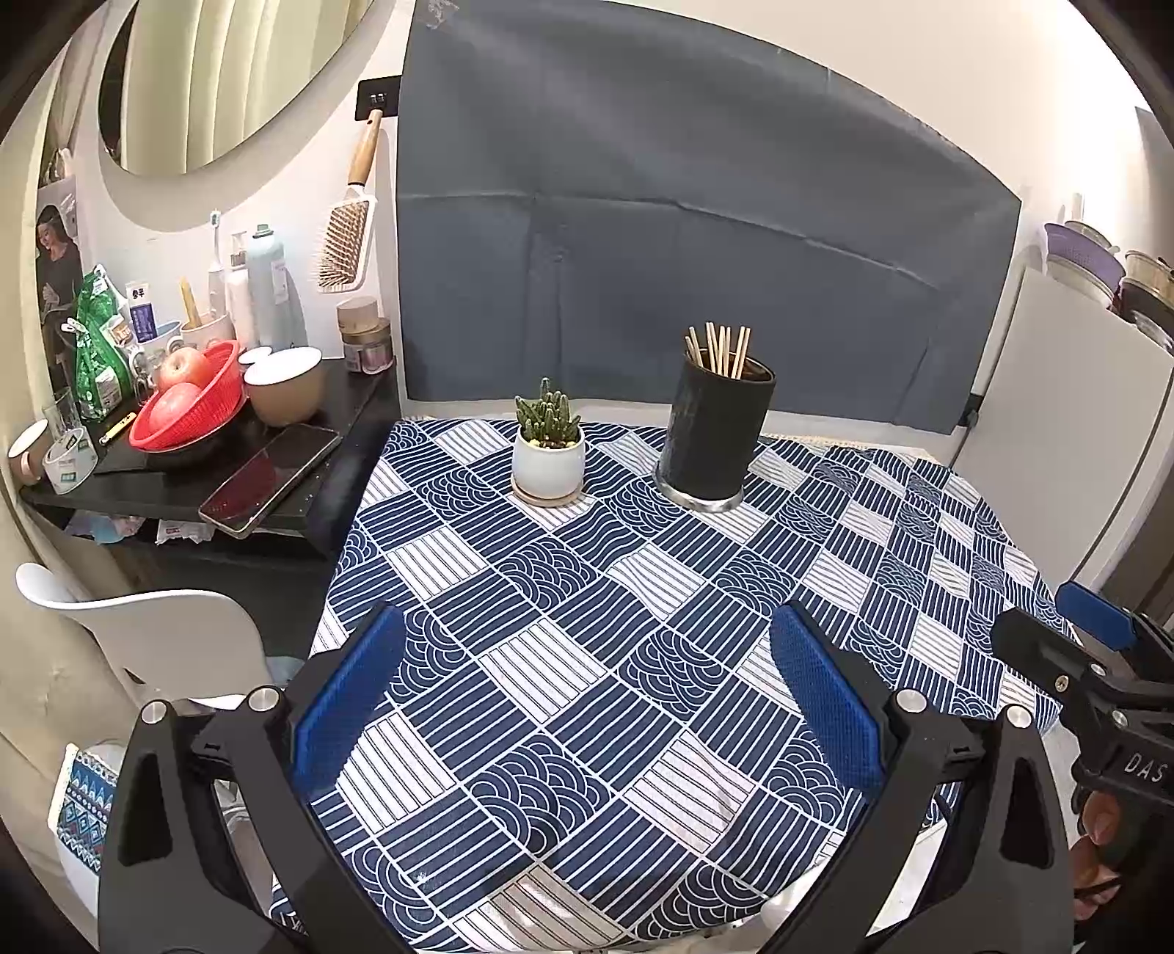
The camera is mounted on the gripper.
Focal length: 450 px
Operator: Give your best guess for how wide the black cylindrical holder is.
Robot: To fit around the black cylindrical holder, the fingers should spread 9.9cm.
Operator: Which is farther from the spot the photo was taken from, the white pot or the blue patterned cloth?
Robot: Between the white pot and the blue patterned cloth, the one lying at greater depth is the white pot.
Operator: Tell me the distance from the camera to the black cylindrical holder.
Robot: The distance from the camera to the black cylindrical holder comes out to 46.4cm.
